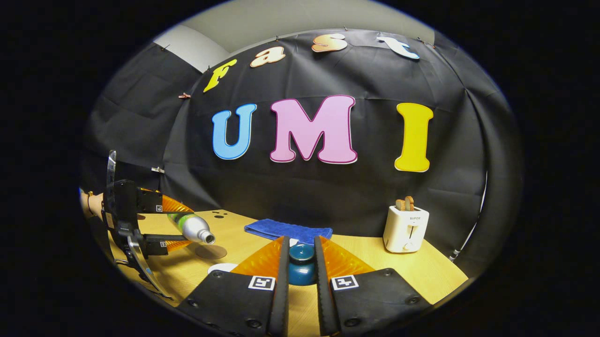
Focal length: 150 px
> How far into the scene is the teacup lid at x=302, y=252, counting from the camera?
approximately 4 inches
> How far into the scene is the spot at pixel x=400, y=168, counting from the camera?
approximately 19 inches
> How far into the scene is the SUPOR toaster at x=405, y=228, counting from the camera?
approximately 13 inches
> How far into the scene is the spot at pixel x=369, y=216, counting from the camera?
approximately 22 inches
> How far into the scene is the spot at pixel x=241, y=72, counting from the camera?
approximately 32 inches
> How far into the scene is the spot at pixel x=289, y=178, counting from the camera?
approximately 26 inches
